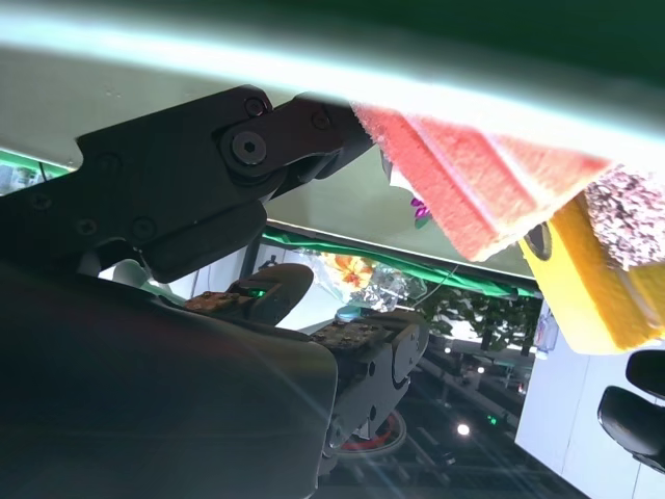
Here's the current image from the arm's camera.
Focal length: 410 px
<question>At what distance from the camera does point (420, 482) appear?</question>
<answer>I'd say 3.90 m.</answer>
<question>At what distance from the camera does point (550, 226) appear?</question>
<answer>I'd say 0.10 m.</answer>
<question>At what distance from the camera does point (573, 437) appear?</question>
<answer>I'd say 2.13 m.</answer>
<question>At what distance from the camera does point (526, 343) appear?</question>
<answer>I'd say 4.13 m.</answer>
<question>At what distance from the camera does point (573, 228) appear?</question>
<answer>I'd say 0.09 m.</answer>
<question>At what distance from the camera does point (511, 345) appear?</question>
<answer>I'd say 4.14 m.</answer>
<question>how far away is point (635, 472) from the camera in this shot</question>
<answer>1.82 m, roughly.</answer>
